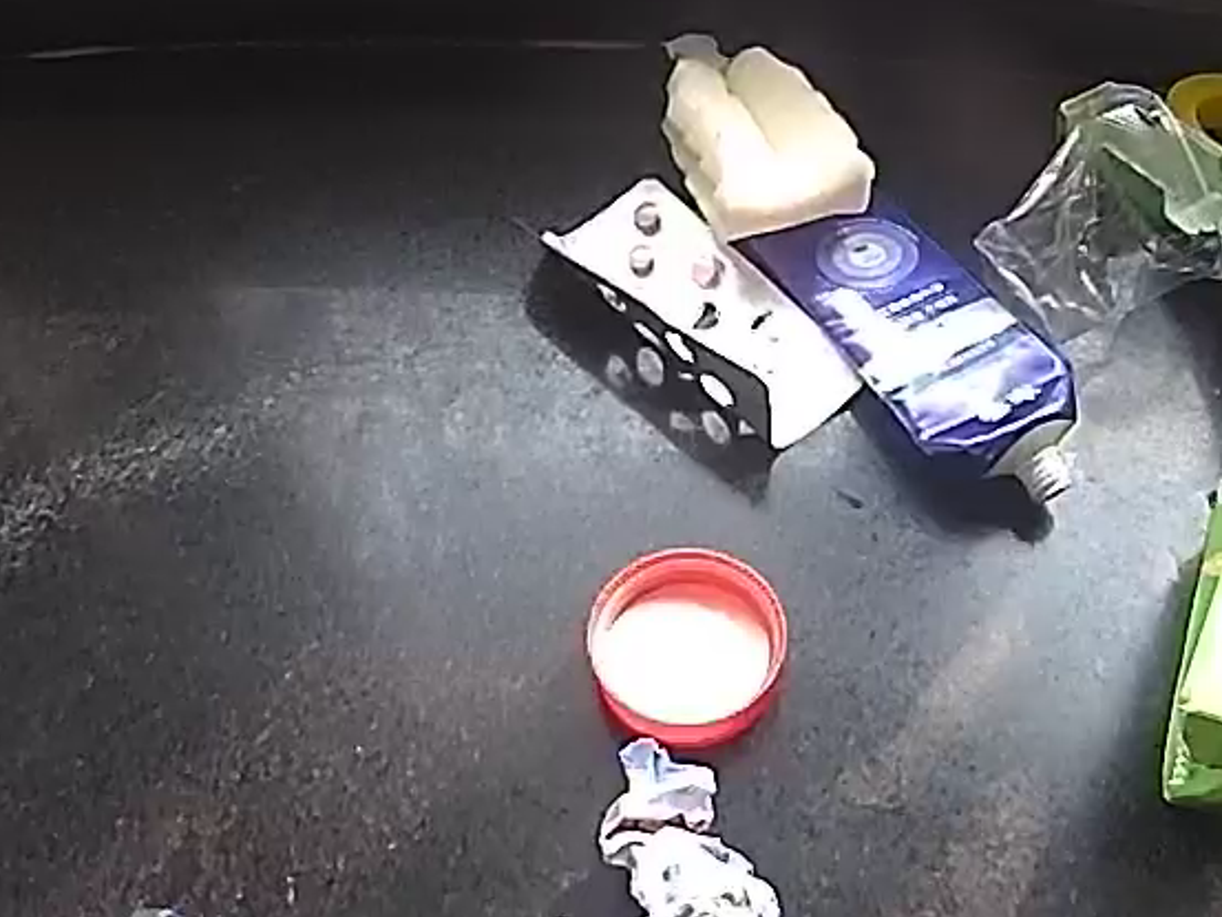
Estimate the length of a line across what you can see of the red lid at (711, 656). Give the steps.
Real size ≈ 5.3 cm
Edge pixels: (594, 609), (776, 682)
Apparent size = sqrt((776 - 594)^2 + (682 - 609)^2) = 196 px
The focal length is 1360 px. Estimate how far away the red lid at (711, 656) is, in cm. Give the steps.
Distance from the camera = focal length * real size / apparent size = 1360 * 5.3 / 196 = 36.8 cm
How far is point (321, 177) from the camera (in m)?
0.45
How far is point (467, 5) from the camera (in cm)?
47.4
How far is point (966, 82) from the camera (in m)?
0.48
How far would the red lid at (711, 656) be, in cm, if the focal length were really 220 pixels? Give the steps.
Distance from the camera = focal length * real size / apparent size = 220 * 5.3 / 196 = 5.9 cm
